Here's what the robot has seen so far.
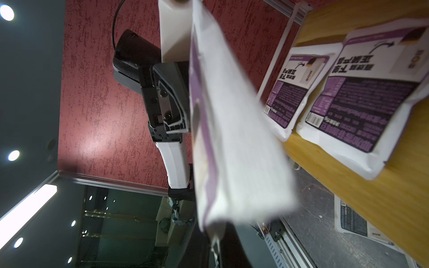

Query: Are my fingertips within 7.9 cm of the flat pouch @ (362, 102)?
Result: no
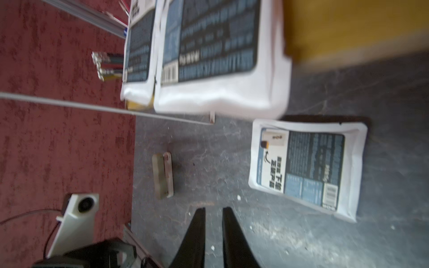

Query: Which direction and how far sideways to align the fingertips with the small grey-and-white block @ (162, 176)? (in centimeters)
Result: 12.5 left
